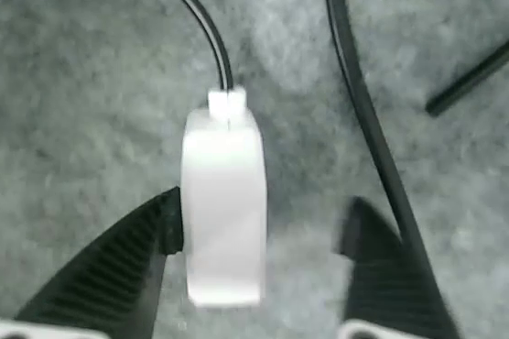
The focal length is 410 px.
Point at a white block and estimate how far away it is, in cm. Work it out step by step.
Pixel: (224, 210)
Edges: (181, 198), (266, 196)
Apparent span = √((266 - 181)² + (198 - 196)²) = 85 px
True span ≈ 2.1 cm
Distance from the camera = focal length · true span / apparent span = 410 · 2.1 / 85 = 10.1 cm
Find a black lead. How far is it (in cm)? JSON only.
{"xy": [189, 4], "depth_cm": 10.1}
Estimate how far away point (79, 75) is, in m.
0.115
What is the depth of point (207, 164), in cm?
10.0
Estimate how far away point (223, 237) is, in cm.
10.4
